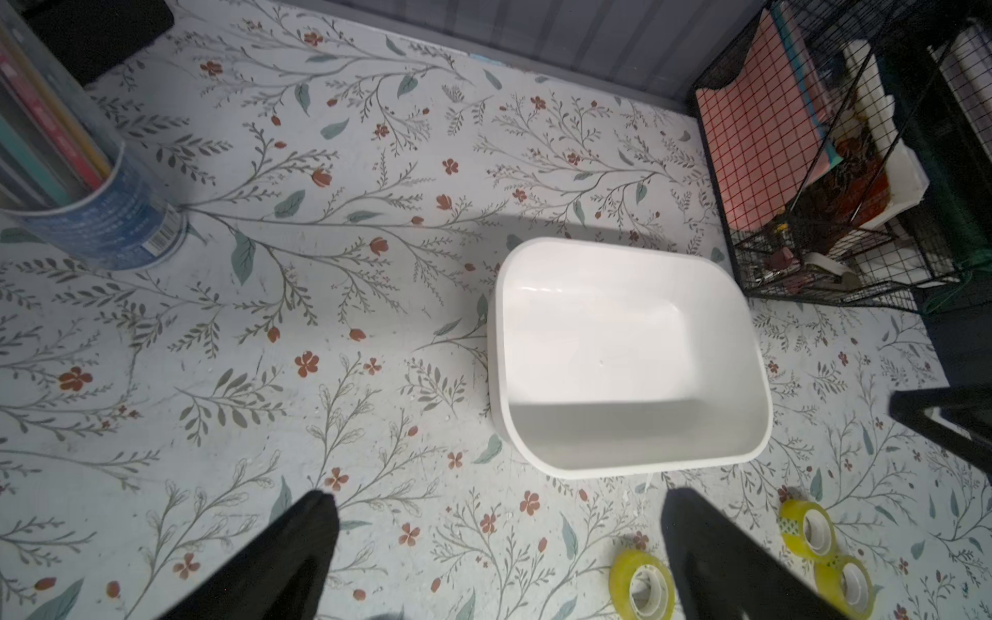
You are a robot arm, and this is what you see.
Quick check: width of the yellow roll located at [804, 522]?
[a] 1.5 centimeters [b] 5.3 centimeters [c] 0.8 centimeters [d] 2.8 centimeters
[b] 5.3 centimeters
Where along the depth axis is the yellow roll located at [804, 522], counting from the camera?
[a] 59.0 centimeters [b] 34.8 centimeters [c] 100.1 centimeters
[b] 34.8 centimeters
